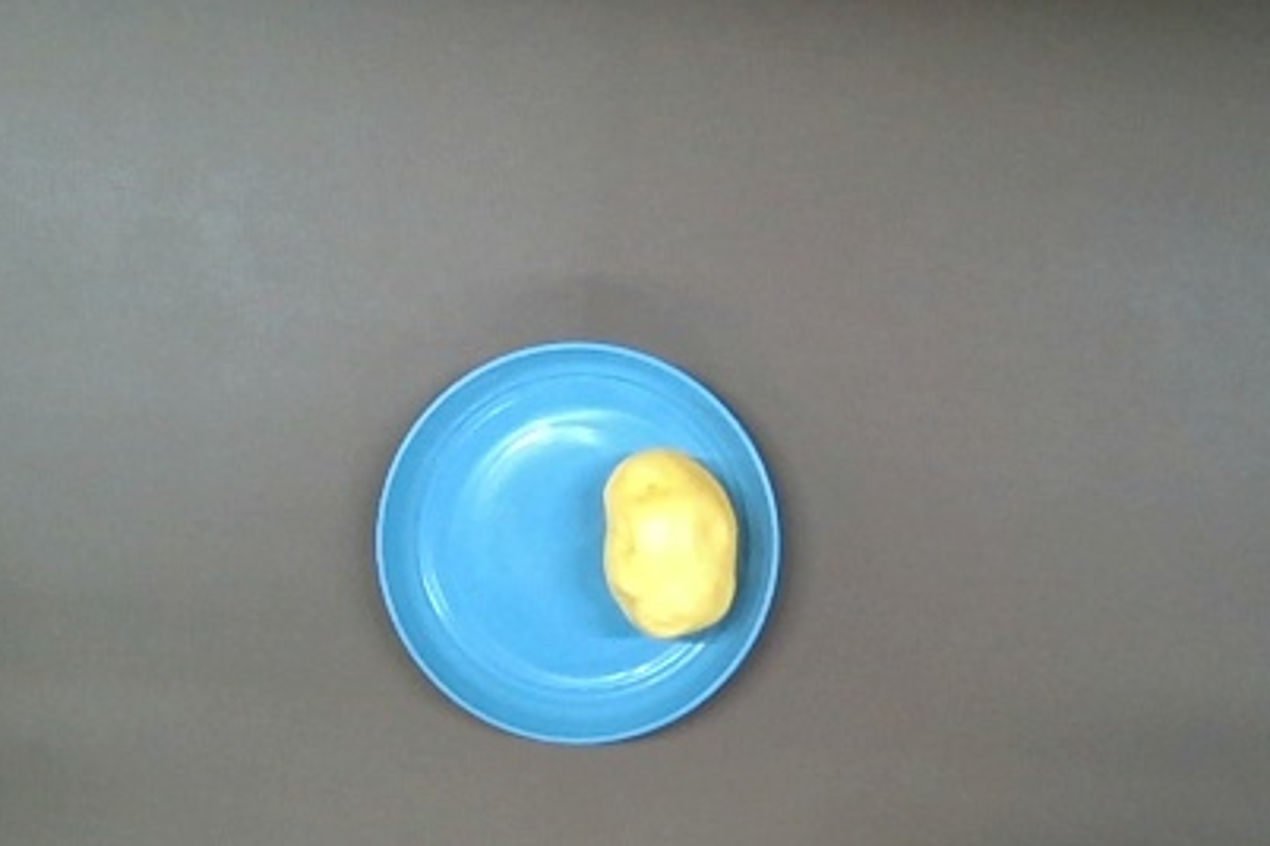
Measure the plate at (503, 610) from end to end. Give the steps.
True size ≈ 20.0 cm
Endpoints: (377, 544), (778, 544)
Size in the image = 778 - 377 = 401 px
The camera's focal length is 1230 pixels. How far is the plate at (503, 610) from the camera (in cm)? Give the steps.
Distance from the camera = focal length · true size / size in the image = 1230 · 20.0 / 401 = 61.3 cm
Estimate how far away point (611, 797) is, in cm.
62.8
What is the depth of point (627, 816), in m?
0.628
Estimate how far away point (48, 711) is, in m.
0.630
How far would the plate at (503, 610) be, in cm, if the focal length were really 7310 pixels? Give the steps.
Distance from the camera = focal length · true size / size in the image = 7310 · 20.0 / 401 = 364.6 cm
